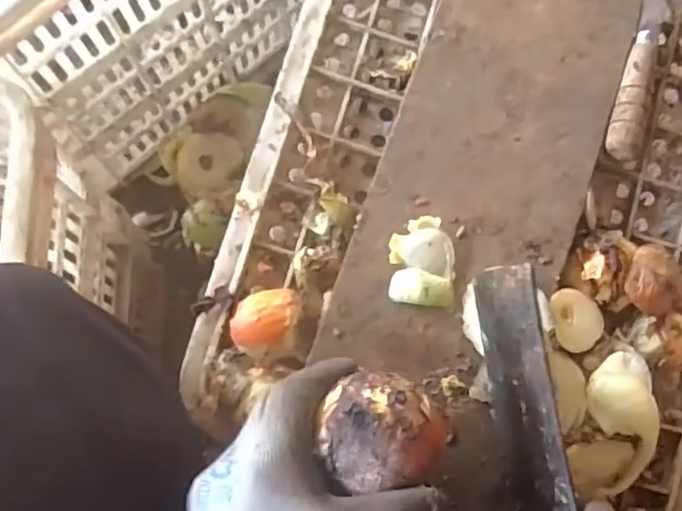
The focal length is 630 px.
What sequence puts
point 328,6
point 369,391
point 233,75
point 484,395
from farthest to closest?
point 233,75, point 328,6, point 484,395, point 369,391

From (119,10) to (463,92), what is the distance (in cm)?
28.5

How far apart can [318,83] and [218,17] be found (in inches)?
9.33

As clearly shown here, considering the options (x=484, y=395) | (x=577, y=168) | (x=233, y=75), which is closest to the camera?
(x=484, y=395)

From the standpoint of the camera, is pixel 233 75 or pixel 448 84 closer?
pixel 448 84

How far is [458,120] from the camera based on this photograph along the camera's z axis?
45.1 cm

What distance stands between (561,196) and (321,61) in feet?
0.613

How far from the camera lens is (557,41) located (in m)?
0.458

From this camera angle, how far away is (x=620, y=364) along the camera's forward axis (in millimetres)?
374

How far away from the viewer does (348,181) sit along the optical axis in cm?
44.3

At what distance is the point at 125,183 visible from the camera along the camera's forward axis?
706mm

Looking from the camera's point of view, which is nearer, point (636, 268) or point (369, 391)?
point (369, 391)

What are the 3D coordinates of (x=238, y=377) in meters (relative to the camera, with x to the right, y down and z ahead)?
(-0.061, 0.078, 0.402)

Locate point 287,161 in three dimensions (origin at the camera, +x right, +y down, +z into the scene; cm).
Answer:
(-3.1, -5.8, 44.4)

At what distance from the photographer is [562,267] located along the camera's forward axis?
1.322 ft

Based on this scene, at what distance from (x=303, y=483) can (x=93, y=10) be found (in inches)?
16.43

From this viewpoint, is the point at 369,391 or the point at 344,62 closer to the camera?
the point at 369,391

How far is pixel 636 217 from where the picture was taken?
42.5 centimetres

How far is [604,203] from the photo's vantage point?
16.72 inches

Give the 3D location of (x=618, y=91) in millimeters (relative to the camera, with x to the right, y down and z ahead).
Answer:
(193, -111, 435)

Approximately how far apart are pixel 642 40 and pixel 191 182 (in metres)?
0.488

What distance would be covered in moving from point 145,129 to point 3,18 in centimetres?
20.4

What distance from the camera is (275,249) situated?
435 mm
